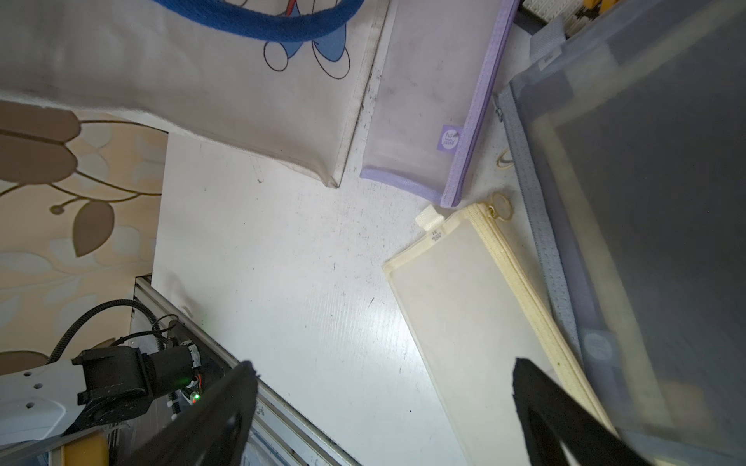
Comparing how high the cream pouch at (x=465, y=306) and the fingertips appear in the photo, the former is higher.
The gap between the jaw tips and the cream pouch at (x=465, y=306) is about 15.1 centimetres.
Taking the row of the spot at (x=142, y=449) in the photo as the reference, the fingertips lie above it.
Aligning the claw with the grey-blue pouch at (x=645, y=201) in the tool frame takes 14.3 centimetres to the right and 3.7 centimetres up.
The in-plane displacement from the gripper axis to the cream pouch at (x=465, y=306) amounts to 7.3 centimetres to the right and 7.0 centimetres down.
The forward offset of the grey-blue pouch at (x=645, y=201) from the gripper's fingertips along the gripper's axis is 7.1 centimetres.
